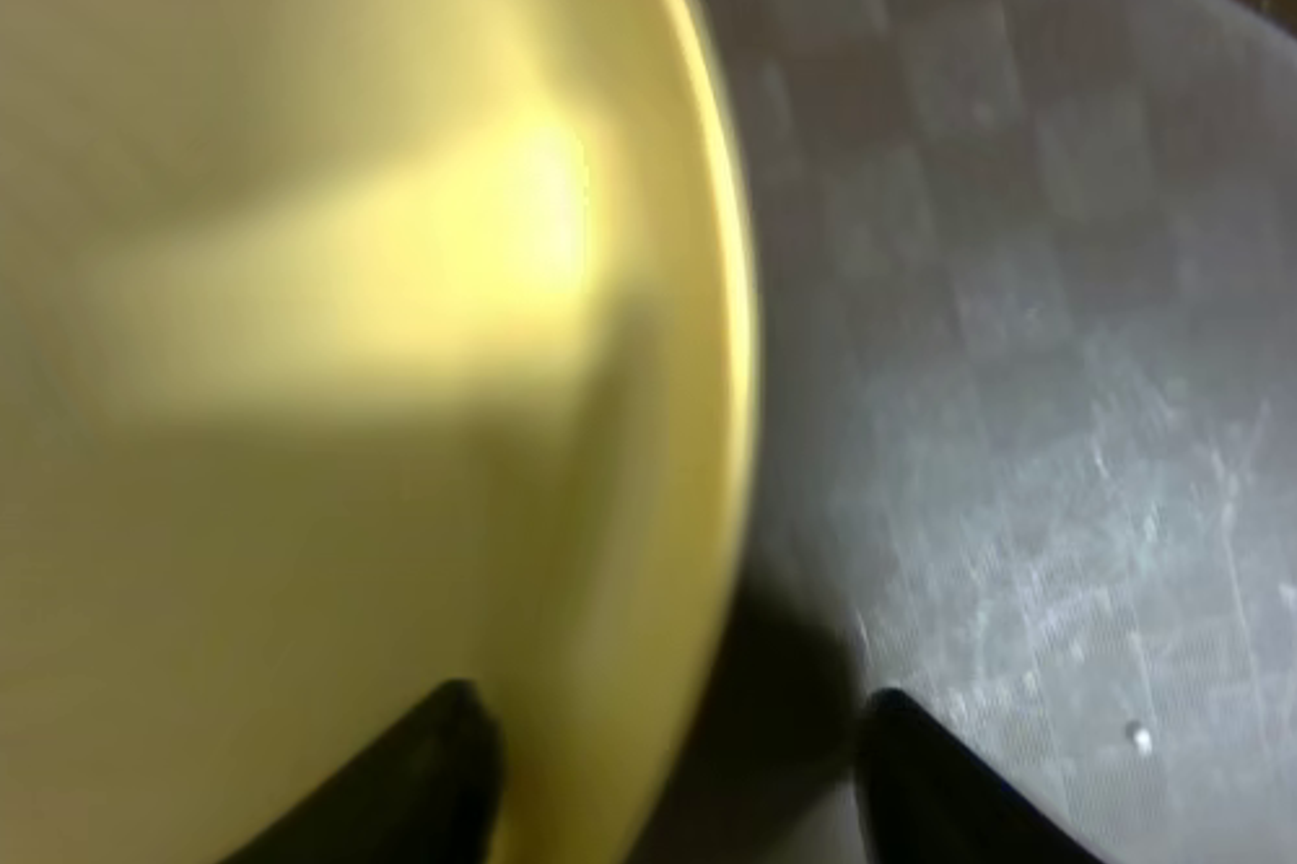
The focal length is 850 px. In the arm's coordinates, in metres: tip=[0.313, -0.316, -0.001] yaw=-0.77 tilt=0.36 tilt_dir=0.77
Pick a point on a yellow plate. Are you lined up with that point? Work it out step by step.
Yellow plate: pixel (263, 483)
Going straight down, the gripper lands at: (667, 716)
Offset right in the image ≈ -0.046 m
Offset up in the image ≈ 0.027 m
Image right, in the arm's axes = (cos(yaw), sin(yaw)) = (cos(-0.77), sin(-0.77)) = (0.718, -0.696)
Image up, in the arm's axes = (-sin(yaw), cos(yaw)) = (0.696, 0.718)
Move = offset right × image right + offset up × image up = -0.046 × (0.718, -0.696) + 0.027 × (0.696, 0.718) = (-0.014, 0.051) m
New position = tip + move = (0.313, -0.316) + (-0.014, 0.051) = (0.299, -0.265) m
Length of the move = √((-0.014)² + 0.051²) = 0.053 m
Lined up (within 0.02 m)? 0.053 ≥ 0.02, so no
